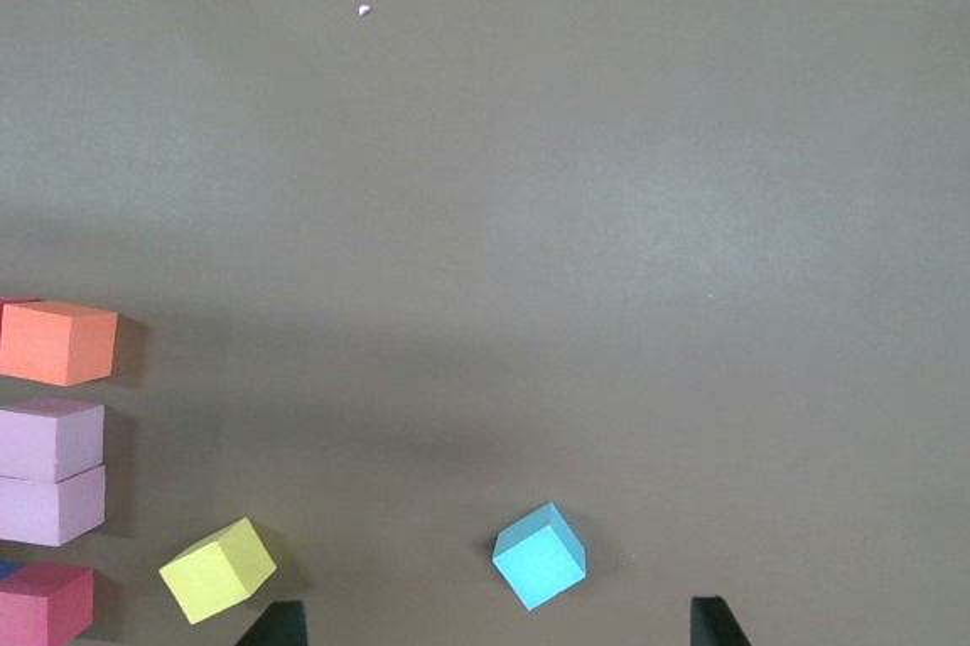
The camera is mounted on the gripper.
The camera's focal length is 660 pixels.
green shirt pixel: not in this picture
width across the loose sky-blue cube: 0.074 m
